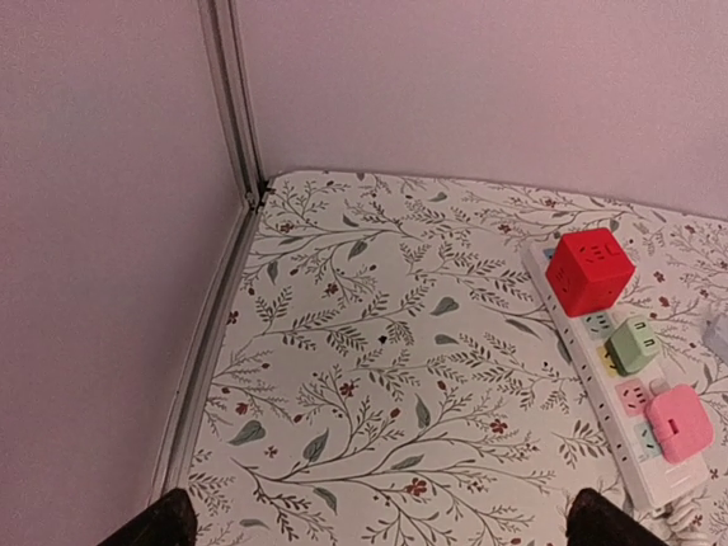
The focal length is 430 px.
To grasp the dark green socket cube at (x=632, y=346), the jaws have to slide right.
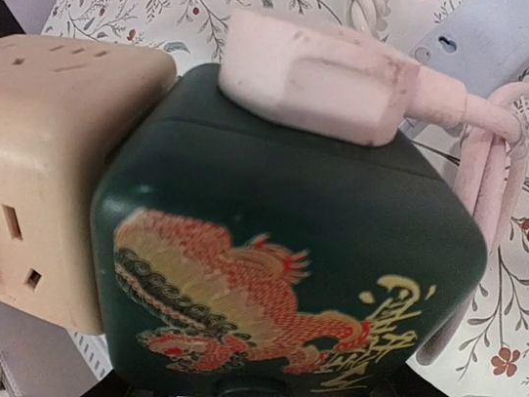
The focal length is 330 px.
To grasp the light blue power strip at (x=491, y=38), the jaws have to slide right.
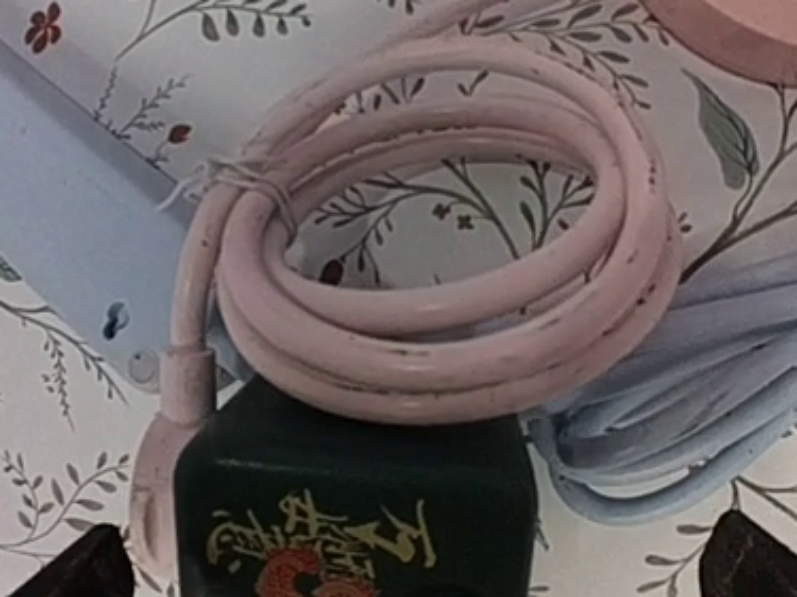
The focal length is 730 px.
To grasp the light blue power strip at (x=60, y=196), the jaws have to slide left.
